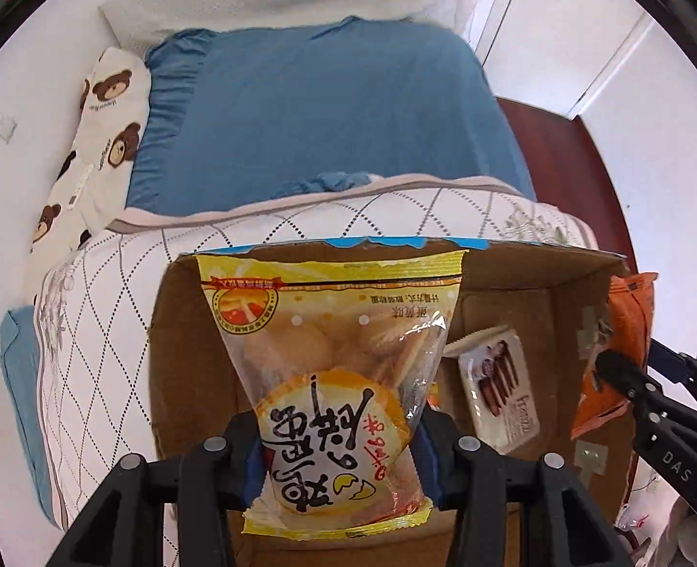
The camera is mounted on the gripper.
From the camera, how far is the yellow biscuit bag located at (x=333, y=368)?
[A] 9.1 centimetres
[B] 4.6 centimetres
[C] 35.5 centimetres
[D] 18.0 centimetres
A
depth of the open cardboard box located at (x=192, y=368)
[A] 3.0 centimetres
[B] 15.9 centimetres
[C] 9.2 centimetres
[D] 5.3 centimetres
B
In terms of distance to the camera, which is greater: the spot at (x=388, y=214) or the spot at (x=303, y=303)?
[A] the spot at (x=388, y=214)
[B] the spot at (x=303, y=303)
A
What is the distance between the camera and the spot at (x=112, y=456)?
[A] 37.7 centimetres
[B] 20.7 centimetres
B
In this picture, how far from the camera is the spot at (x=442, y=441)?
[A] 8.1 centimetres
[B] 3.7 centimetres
A
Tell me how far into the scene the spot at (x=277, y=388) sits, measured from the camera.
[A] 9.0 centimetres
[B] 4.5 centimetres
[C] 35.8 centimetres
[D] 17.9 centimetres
A
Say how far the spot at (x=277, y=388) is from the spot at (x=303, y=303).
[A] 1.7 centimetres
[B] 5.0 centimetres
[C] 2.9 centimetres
C
